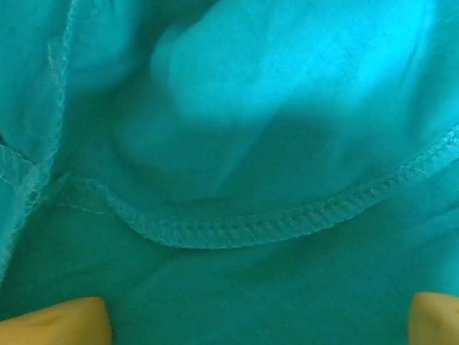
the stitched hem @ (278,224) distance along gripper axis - 1 centimetre
